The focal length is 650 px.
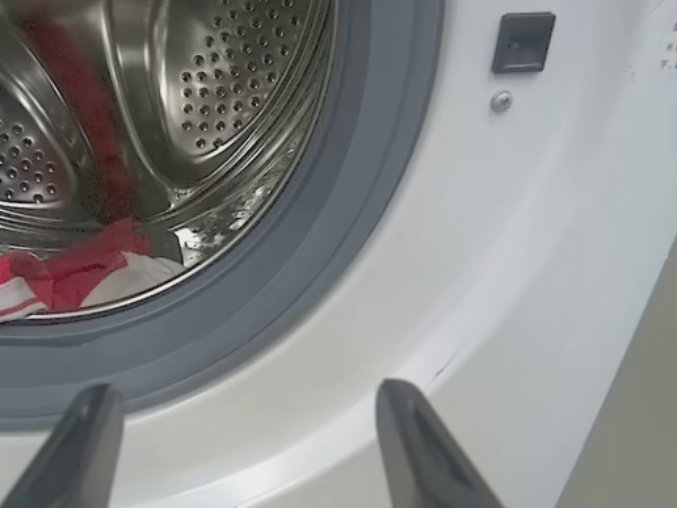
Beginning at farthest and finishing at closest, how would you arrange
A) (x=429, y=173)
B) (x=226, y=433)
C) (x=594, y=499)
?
(x=594, y=499) → (x=226, y=433) → (x=429, y=173)

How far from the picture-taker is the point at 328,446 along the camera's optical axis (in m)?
0.341

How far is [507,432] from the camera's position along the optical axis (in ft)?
1.214

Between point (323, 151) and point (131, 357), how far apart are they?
0.133 metres

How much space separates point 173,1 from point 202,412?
1.098 feet

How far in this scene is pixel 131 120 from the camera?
539 mm

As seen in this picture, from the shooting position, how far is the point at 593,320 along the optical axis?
33.8 cm

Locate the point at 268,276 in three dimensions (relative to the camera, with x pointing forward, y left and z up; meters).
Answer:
(0.290, 0.032, -0.011)

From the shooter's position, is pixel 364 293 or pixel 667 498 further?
pixel 667 498

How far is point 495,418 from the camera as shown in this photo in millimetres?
359

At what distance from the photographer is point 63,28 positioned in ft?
1.603

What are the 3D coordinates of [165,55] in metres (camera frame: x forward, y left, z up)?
(0.519, 0.140, 0.161)

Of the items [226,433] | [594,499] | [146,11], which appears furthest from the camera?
[594,499]

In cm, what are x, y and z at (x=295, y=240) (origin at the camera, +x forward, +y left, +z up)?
(28.5, 1.9, 0.5)

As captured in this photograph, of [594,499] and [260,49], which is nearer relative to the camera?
[260,49]

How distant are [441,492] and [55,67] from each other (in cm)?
52.0

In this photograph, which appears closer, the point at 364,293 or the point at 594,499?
the point at 364,293

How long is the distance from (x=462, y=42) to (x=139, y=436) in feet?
0.763

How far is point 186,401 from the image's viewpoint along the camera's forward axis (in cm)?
31.1

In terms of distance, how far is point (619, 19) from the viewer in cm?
25.4

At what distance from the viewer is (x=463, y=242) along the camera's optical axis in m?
0.305

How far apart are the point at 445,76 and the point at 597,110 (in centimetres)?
6.4

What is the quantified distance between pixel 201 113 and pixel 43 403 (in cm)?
31.9
